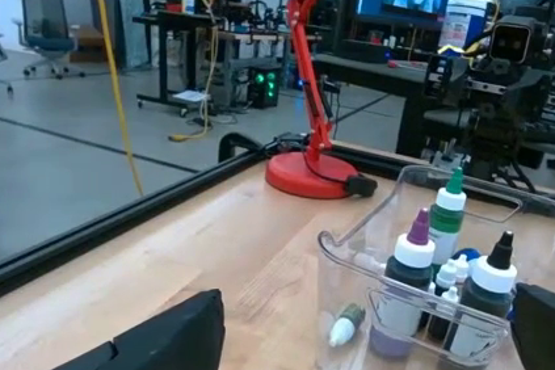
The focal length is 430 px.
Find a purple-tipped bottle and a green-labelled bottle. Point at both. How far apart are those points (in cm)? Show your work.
Purple-tipped bottle: pixel (407, 265), depth ≈ 29.3 cm
Green-labelled bottle: pixel (448, 207), depth ≈ 39.9 cm
Gap in the image plane ≈ 7.3 cm
Depth gap = 39.9 − 29.3 = 10.6 cm
Straight-line distance = √(gap in the image plane² + depth gap²) = √(7.3² + 10.6²) = 12.9 cm
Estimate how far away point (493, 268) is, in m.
0.278
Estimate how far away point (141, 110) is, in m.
3.599
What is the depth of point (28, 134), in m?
2.837
